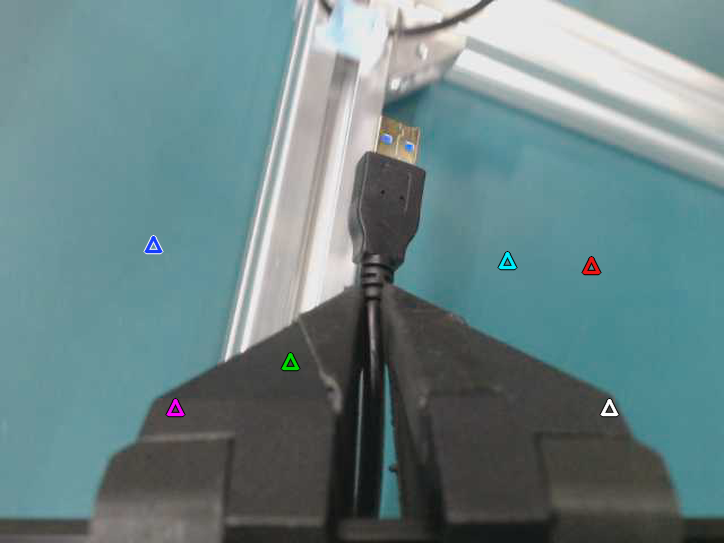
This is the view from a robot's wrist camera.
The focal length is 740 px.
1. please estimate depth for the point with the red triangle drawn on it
28 cm
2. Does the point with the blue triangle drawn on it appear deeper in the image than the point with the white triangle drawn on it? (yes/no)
yes
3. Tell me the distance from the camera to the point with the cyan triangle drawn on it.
27 cm
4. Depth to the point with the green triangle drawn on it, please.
8 cm
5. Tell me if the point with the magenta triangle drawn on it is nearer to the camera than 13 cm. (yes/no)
yes
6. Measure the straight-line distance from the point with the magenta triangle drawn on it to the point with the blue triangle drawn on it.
16 cm
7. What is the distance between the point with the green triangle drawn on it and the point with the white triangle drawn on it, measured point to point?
3 cm
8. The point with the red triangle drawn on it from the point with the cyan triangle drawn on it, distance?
4 cm
